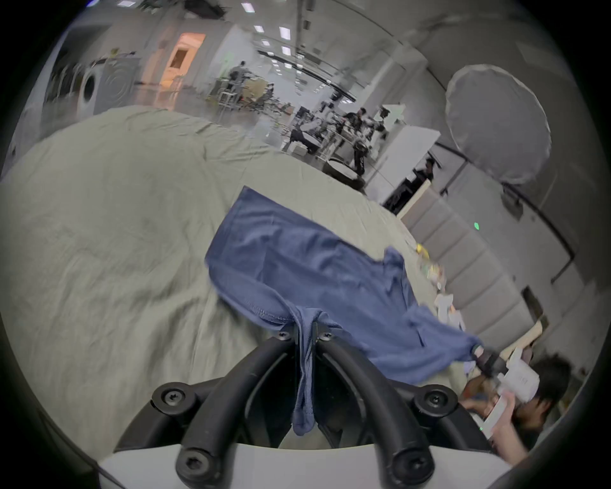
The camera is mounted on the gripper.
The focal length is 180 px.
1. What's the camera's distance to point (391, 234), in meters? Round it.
About 0.85 meters
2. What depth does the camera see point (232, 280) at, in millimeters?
About 221 millimeters
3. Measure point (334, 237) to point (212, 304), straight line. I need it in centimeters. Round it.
About 35 centimeters
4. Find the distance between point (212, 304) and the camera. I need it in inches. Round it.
About 8 inches
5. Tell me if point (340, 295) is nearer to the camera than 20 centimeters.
No
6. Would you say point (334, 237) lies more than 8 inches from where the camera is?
Yes
